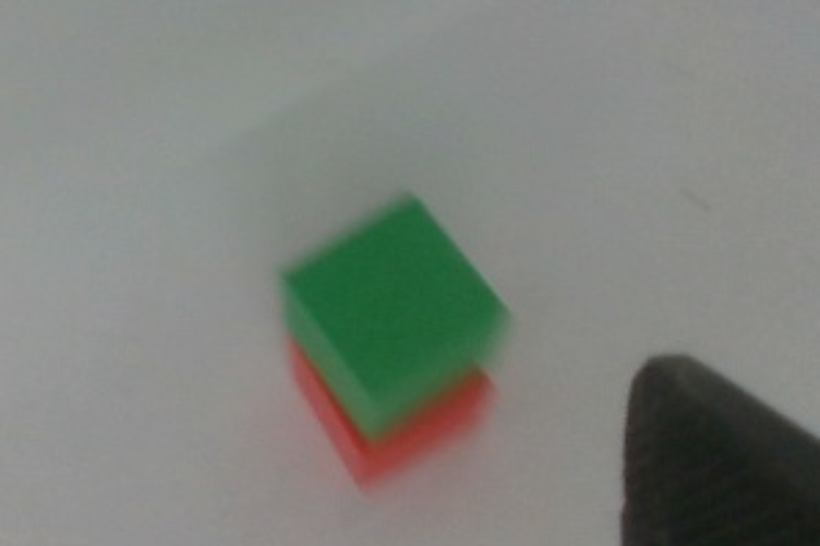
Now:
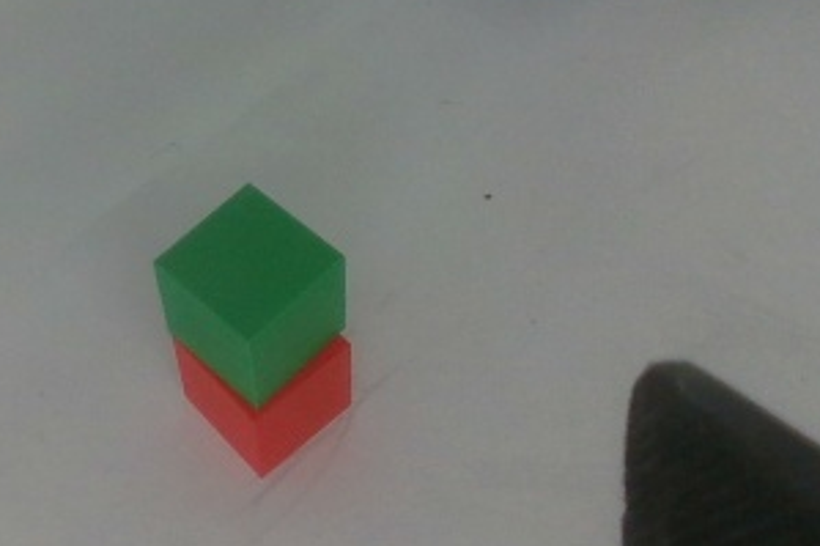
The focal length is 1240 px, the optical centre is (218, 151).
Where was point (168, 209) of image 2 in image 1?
[317, 135]
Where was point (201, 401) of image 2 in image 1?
[308, 394]
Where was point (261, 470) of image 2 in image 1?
[365, 487]
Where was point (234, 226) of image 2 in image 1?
[379, 245]
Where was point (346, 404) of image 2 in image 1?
[474, 430]
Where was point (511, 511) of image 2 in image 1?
out of view
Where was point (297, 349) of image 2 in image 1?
[430, 395]
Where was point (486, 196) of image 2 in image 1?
[698, 203]
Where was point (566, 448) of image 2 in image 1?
hidden
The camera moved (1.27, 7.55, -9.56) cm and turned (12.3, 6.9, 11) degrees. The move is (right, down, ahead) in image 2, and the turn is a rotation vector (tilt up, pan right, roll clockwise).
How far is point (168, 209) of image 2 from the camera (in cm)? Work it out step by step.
Match in image 1: (317, 135)
Lens distortion: small
With the camera's turn undone = (317, 135) rotated by (-12.3, -6.9, -11) degrees = (189, 398)
Parallax in y = 398 − 209 = 189 px
Pixels from centre = 398 − 151 = 247 px
Depth = (focal length × move down − pixels from centre × move ahead) / parallax = (1240 × 7.55 − 247 × (-9.56)) / 189 = (9362 − (-2361.32)) / 189 = 11723.32 / 189 = 62.0 cm
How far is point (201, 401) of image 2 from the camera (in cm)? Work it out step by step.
Match in image 1: (308, 394)
Lens distortion: small
With the camera's turn undone = (308, 394) rotated by (-12.3, -6.9, -11) degrees = (234, 675)
Parallax in y = 675 − 401 = 274 px
Pixels from centre = 675 − 151 = 524 px
Depth = (focal length × move down − pixels from centre × move ahead) / parallax = (1240 × 7.55 − 524 × (-9.56)) / 274 = (9362 − (-5009.44)) / 274 = 14371.44 / 274 = 52.5 cm
